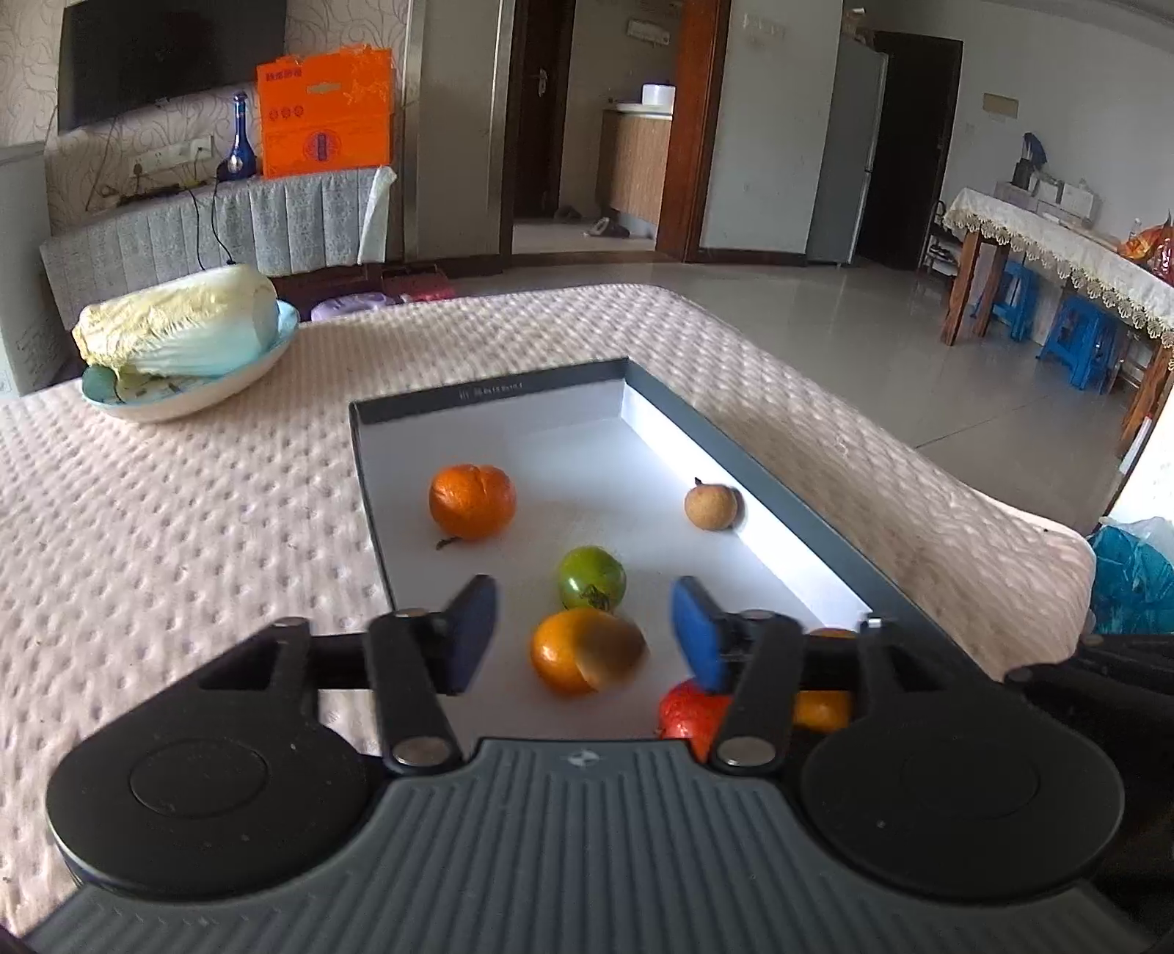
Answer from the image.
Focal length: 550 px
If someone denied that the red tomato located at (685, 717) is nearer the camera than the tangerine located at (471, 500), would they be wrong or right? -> Wrong.
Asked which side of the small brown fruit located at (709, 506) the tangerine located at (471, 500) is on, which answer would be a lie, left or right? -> Right.
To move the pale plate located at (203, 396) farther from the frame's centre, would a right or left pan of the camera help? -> Right.
